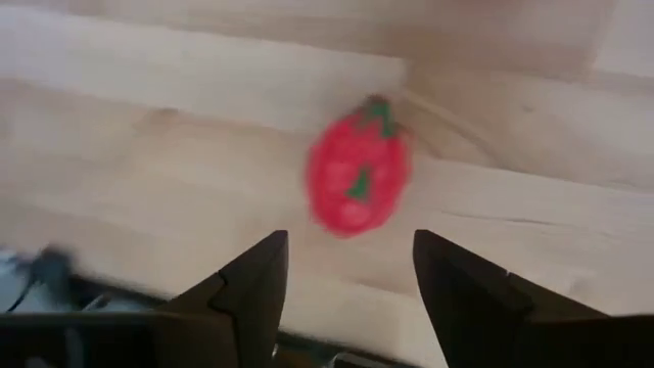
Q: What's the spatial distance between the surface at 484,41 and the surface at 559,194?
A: 85 mm
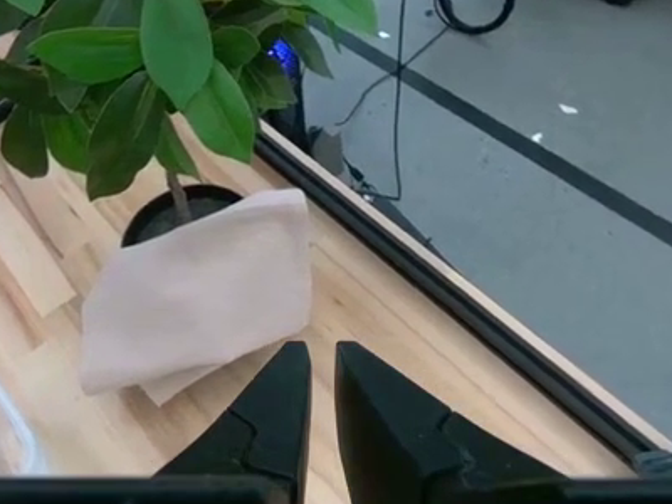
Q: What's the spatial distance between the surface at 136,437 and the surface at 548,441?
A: 342 mm
